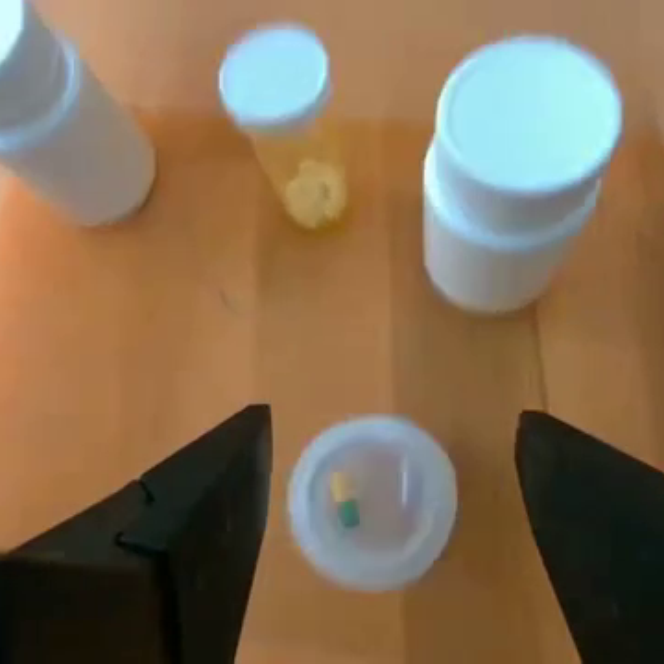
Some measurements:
Prompt: Would translating the gripper in the image's +x direction increase its horizontal distance from the white cap at (273, 74)?
A. Yes B. No
Response: A

Prompt: If the gripper were moved 3 cm forward, would its fingertips pass beyond the white cap at (273, 74)?
A. No B. Yes
Response: A

